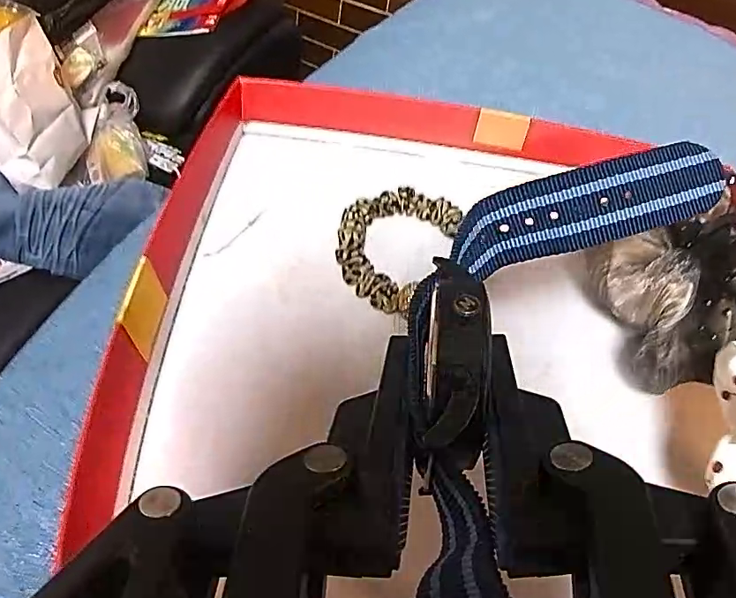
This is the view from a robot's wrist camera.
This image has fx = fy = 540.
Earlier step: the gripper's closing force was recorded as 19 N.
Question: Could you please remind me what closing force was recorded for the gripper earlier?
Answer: The recorded closing force was 19 N.

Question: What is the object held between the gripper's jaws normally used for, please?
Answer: It is normally worn on the wrist to tell the time.

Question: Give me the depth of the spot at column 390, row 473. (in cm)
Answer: 8.4 cm

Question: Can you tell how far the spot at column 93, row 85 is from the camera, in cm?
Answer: 73.1 cm

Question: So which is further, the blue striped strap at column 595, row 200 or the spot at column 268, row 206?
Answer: the spot at column 268, row 206

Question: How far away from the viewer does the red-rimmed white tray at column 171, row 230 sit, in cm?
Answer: 17.4 cm

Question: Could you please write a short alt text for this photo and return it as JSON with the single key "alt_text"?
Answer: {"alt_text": "A black gripper holds a watch with a blue striped strap above a white tray with a red rim, with hair accessories lying in the tray."}

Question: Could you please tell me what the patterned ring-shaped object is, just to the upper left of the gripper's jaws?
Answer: A leopard-print scrunchie

